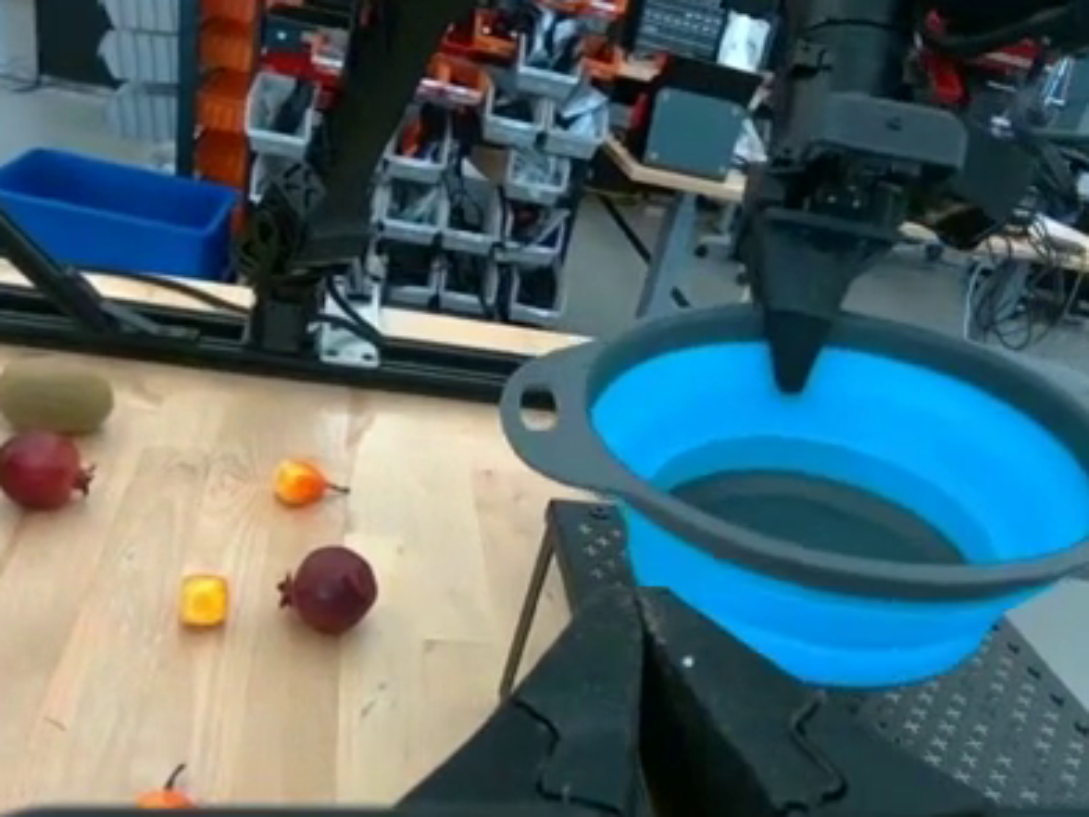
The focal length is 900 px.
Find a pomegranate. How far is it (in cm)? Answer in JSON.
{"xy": [329, 590], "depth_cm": 50.1}
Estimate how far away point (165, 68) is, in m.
2.581
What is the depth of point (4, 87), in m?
3.966
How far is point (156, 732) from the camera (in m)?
0.434
